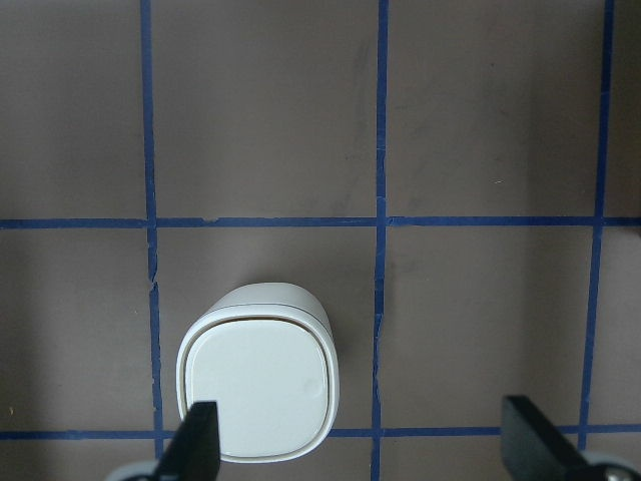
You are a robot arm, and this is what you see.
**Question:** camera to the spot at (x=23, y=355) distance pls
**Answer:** 0.505 m

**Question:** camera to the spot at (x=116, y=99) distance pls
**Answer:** 0.470 m

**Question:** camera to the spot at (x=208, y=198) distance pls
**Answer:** 0.488 m

